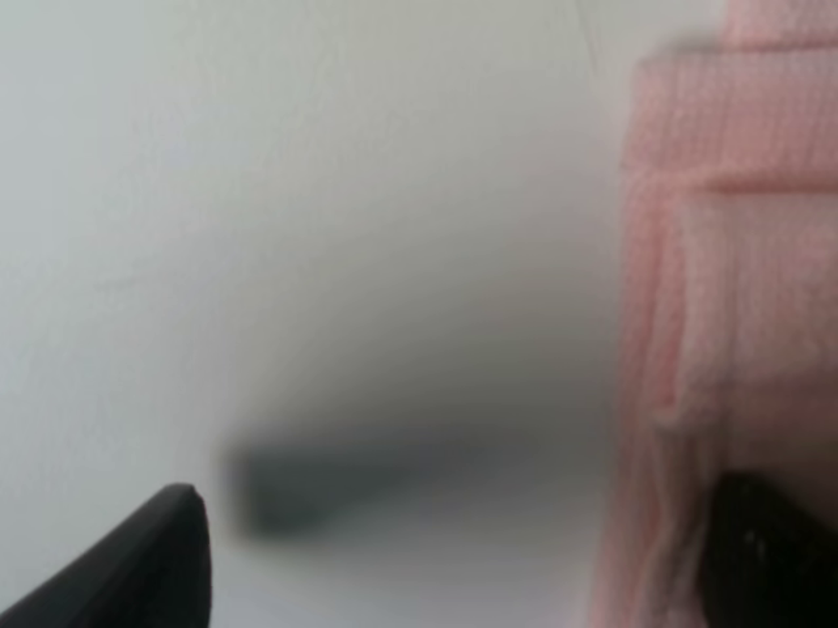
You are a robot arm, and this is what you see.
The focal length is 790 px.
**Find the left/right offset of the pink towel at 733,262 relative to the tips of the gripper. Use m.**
0.037 to the right

